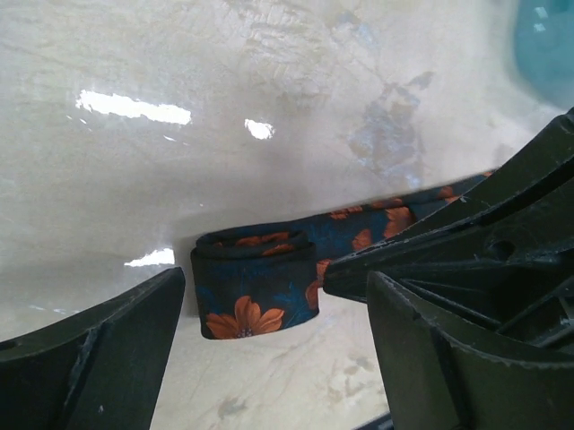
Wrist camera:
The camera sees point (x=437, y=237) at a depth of 152 millimetres.
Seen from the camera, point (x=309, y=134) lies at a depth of 244 millimetres.
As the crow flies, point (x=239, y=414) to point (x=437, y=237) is 195 millimetres.
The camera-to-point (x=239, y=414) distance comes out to 251 millimetres.
